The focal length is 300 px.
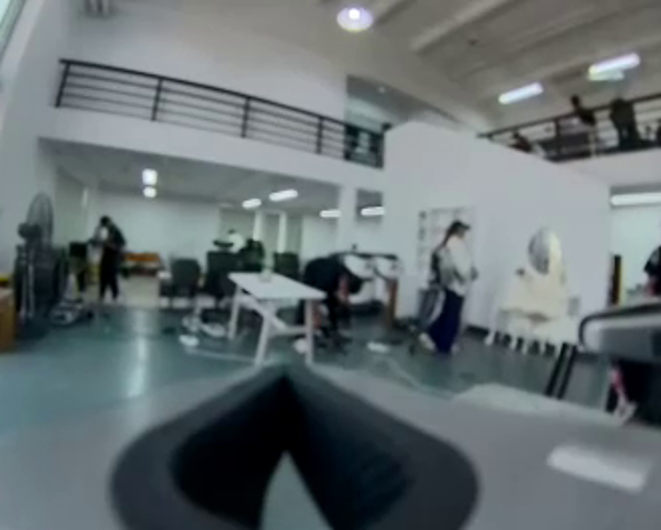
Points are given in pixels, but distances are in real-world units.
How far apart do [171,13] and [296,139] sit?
3.149 m

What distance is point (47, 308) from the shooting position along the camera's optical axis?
2529mm

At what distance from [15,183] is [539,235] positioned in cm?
657.6

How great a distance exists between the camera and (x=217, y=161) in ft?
13.758

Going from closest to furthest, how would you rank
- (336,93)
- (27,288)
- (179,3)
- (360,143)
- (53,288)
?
(27,288), (53,288), (179,3), (336,93), (360,143)

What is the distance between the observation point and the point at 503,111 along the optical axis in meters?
8.144

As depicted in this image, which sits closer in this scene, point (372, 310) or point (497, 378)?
point (497, 378)

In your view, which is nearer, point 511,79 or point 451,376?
point 451,376

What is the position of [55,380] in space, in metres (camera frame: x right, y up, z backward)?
(-1.869, -0.904, -1.572)

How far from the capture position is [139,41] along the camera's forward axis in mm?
3299

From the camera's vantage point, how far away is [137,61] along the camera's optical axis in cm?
336.4

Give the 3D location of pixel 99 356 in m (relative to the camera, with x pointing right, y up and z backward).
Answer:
(-1.942, -0.868, -2.140)

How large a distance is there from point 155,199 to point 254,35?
5.453m

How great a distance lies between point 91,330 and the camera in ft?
8.683

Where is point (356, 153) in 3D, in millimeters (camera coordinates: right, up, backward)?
(615, 2410, -6322)

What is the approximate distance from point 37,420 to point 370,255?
474.7 centimetres

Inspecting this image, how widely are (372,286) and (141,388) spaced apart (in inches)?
155.51

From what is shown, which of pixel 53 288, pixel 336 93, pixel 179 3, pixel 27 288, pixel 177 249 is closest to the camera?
pixel 27 288

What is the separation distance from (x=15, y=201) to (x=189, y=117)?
2814mm

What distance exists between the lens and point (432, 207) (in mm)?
4995

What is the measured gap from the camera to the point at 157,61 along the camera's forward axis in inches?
139.07

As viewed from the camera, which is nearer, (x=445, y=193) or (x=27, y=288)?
(x=27, y=288)

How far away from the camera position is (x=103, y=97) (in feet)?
10.535
